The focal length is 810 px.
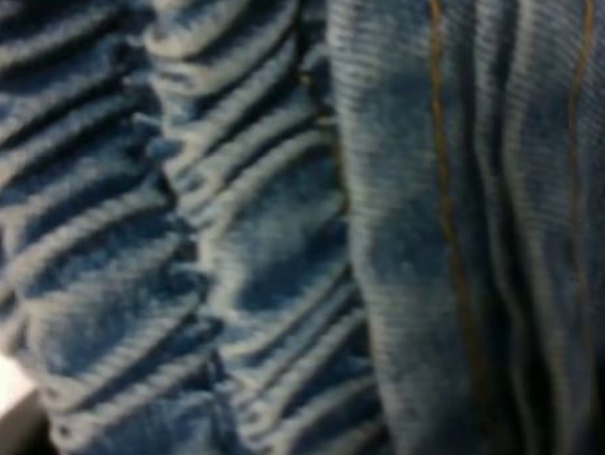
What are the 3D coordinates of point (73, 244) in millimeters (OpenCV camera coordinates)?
(-23, 2, 83)

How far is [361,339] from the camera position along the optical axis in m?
0.09

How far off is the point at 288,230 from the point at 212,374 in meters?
0.02

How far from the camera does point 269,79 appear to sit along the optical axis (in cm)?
8.3

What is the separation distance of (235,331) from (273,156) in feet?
0.06

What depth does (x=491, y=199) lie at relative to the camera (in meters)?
0.09

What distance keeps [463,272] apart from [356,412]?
1.9cm

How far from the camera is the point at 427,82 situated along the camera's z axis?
0.08 meters

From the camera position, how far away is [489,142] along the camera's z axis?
0.09m

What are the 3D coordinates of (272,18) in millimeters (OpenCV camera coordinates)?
(-3, -21, 82)

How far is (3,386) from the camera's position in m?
0.12

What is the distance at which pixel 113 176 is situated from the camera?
0.08 m

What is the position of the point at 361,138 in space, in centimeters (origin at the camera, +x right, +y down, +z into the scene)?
(0.6, -0.9, 8.4)

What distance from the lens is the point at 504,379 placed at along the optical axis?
90 millimetres

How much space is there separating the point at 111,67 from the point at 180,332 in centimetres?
2.8

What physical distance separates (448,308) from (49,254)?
0.04m

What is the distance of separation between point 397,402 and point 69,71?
48 millimetres

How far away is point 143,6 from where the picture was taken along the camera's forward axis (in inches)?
3.23
